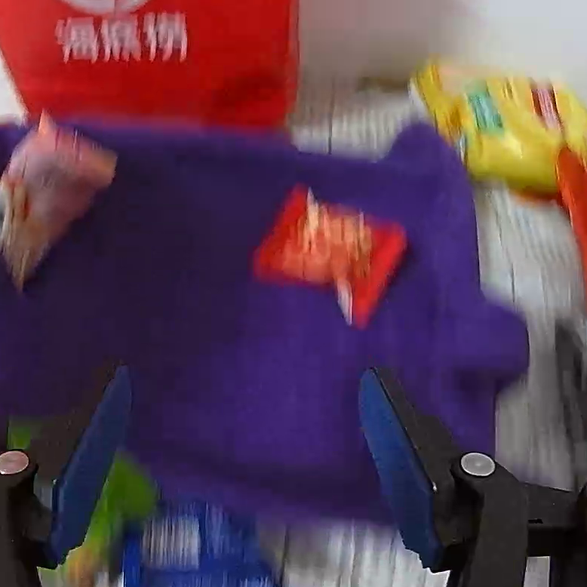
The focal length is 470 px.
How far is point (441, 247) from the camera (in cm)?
24.1
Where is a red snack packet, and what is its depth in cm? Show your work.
Pixel: (321, 244)
Edge pixels: (274, 224), (389, 282)
Size in the image = sqrt((389 - 274)**2 + (282 - 224)**2) = 129 px
Physical size ~ 7.2 cm
Distance from the camera = focal length * physical size / size in the image = 470 * 7.2 / 129 = 26.2 cm
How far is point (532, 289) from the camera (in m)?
0.25
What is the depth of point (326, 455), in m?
0.20
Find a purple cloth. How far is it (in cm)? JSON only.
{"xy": [245, 373], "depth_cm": 22.3}
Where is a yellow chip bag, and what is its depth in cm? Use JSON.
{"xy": [509, 128], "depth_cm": 28.1}
